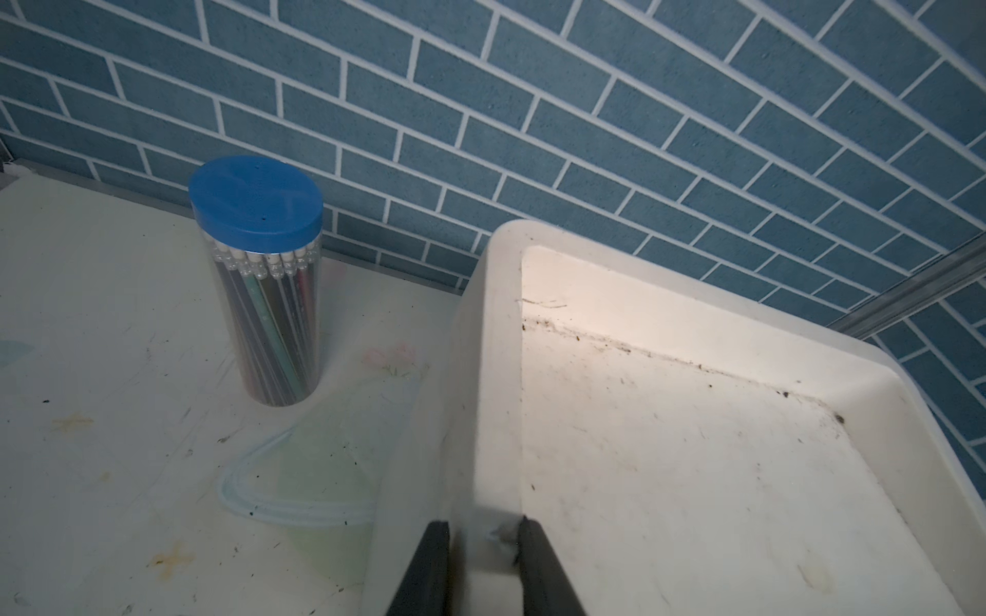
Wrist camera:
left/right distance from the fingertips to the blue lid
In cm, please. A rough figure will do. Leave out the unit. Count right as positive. -13
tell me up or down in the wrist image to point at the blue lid up
